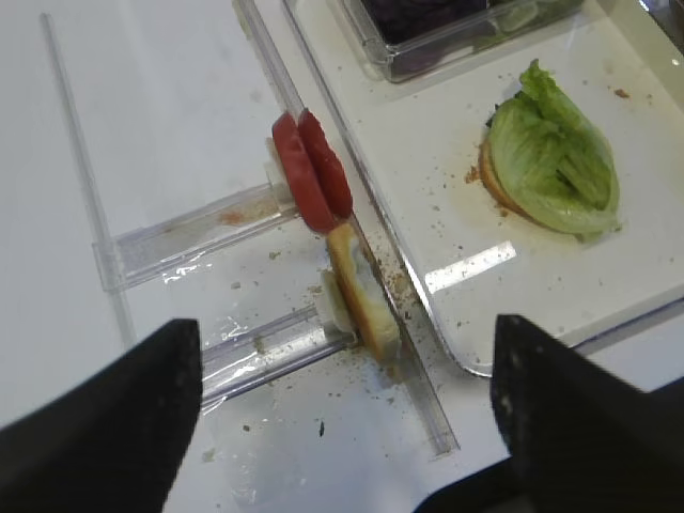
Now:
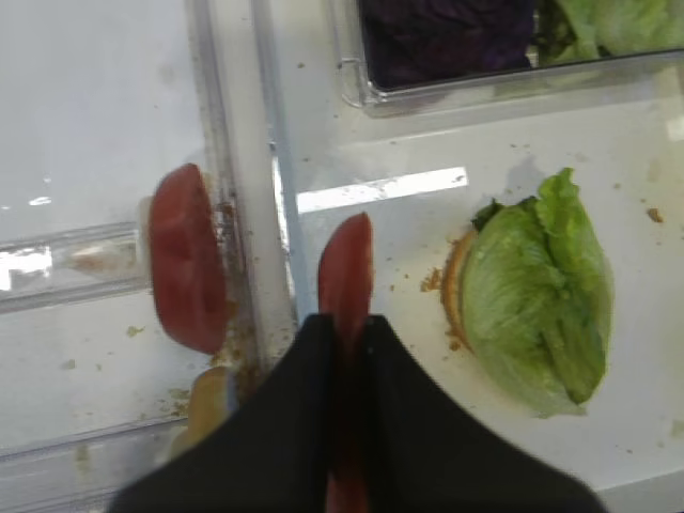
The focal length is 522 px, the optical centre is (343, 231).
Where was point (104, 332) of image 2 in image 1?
[254, 261]
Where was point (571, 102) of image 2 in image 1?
[531, 40]
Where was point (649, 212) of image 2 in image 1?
[616, 92]
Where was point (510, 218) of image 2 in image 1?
[508, 104]
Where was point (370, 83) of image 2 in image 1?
[387, 46]
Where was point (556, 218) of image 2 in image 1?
[538, 92]
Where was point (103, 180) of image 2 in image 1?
[231, 167]
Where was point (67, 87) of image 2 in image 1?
[197, 120]
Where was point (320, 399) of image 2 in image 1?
on the gripper
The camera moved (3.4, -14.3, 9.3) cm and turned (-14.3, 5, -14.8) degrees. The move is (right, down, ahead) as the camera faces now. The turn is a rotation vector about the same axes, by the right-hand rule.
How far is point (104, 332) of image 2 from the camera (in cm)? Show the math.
In image 1: (254, 261)
Lens distortion: small
Without the rotation = (254, 261) rotated by (14.3, -5, 14.8) degrees = (216, 99)
Disparity in y = 99 - 332 = -233 px
Pixels from centre = 99 - 231 = -132 px
Depth = (focal length * move down - pixels from centre * move ahead) / disparity = (522 * (-14.3) - (-132) * 9.3) / (-233) = (-7464.6 - (-1227.6)) / (-233) = -6237 / (-233) = 26.8 cm
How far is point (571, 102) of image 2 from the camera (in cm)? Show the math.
In image 1: (531, 40)
Lens distortion: small
Without the rotation = (531, 40) rotated by (14.3, -5, 14.8) degrees = (564, -58)
Disparity in y = -58 - 102 = -160 px
Pixels from centre = -58 - 231 = -289 px
Depth = (focal length * move down - pixels from centre * move ahead) / disparity = (522 * (-14.3) - (-289) * 9.3) / (-160) = (-7464.6 - (-2687.7)) / (-160) = -4776.9 / (-160) = 29.9 cm
